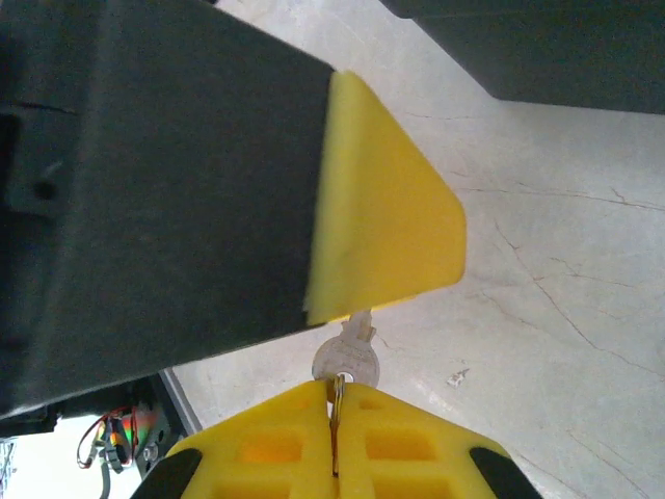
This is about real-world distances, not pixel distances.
How far is the spot at (472, 158) away from the spot at (106, 248)? 0.17 m
How far is the spot at (454, 190) to the spot at (303, 440)? 0.15 m
Compare the spot at (544, 195) with the spot at (303, 440): which one is closer to the camera? the spot at (303, 440)
how far between the spot at (499, 47) and the spot at (544, 195) 0.06 m
